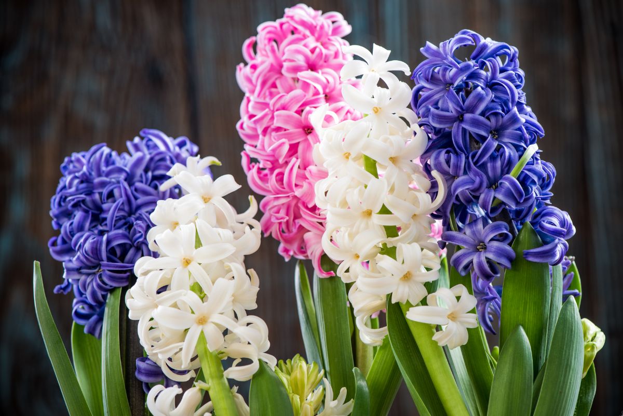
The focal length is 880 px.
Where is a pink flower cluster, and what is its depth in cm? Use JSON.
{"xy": [286, 124], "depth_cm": 45.5}
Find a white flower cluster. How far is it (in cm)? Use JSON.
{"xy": [378, 194], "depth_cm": 38.9}
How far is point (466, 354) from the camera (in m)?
0.429
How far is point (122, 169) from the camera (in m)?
0.472
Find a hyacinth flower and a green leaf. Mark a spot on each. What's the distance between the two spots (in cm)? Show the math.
Hyacinth flower: pixel (486, 152), depth ≈ 39.3 cm
Green leaf: pixel (526, 296), depth ≈ 40.2 cm
Difference in the image plane ≈ 6.8 cm
Depth difference = 40.2 - 39.3 = 0.9 cm
Straight-line distance = sqrt(difference in the image plane^2 + depth difference^2) = sqrt(6.8^2 + 0.9^2) = 6.9 cm
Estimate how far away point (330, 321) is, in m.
0.474
